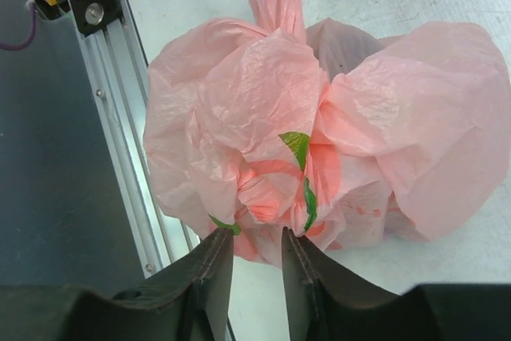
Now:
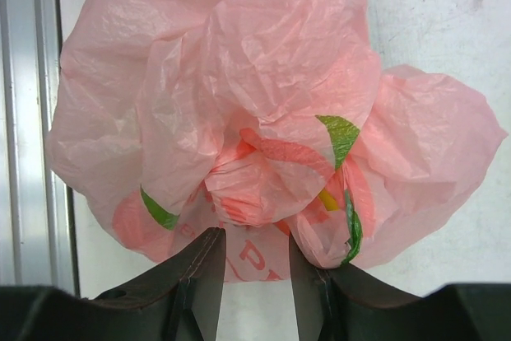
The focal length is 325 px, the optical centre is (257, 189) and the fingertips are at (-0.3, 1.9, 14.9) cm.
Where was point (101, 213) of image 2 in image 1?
[201, 232]
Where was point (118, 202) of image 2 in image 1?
[208, 222]
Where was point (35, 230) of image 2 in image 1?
[181, 252]
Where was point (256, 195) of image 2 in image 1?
[272, 199]
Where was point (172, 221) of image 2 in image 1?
[233, 229]
